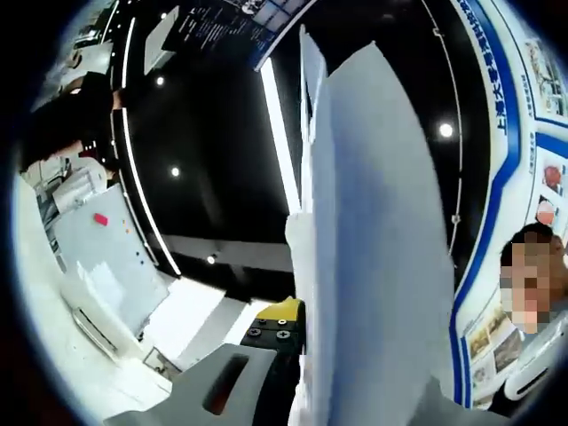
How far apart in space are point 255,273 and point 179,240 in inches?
67.80

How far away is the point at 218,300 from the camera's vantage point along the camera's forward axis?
3176 mm

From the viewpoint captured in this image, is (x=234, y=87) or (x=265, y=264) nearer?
(x=234, y=87)

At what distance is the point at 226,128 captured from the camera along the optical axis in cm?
202.4

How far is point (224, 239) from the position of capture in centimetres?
276.8

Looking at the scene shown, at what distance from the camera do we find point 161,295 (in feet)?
3.269

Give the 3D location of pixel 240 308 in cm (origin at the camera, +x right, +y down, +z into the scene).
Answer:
(-108.4, 171.9, 297.1)

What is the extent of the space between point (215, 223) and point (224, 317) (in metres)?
1.692

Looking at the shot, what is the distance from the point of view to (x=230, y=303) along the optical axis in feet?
10.182

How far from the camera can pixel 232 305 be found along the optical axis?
303.9 centimetres

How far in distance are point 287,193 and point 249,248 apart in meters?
1.280

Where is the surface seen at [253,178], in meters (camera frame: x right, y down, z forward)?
(-0.568, -0.426, 2.222)

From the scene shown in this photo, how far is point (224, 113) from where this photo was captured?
6.366 ft

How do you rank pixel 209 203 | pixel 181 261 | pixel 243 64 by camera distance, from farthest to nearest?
pixel 181 261, pixel 209 203, pixel 243 64

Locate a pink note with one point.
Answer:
(100, 219)

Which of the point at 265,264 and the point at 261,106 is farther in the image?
the point at 265,264

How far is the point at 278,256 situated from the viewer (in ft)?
8.542

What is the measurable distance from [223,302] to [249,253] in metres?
1.393
